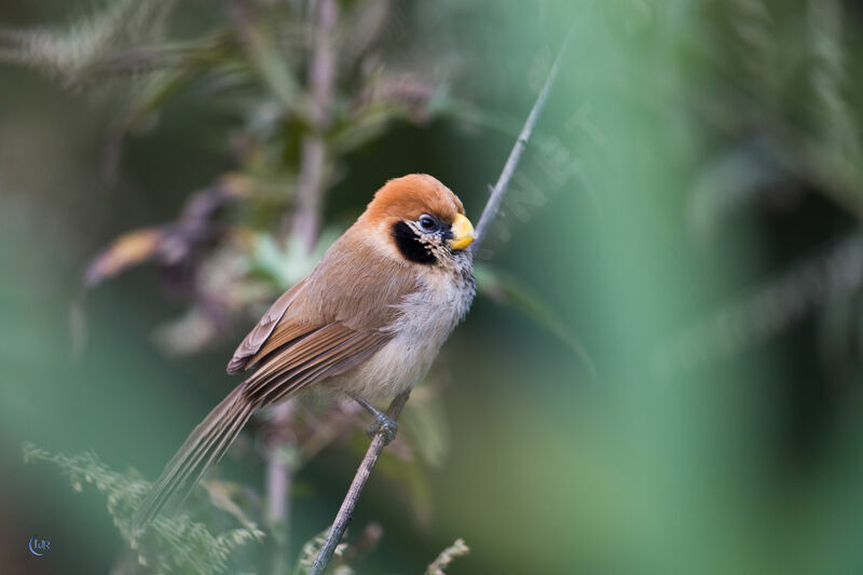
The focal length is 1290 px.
Give me a length estimate for the bird located at [346, 326]. (Unit: mm) -> 165
From this photo, how wide is the bird located at [346, 326] (mm)? -> 55
What depth does the camera see the bird located at [346, 326] at (mm)? -> 478
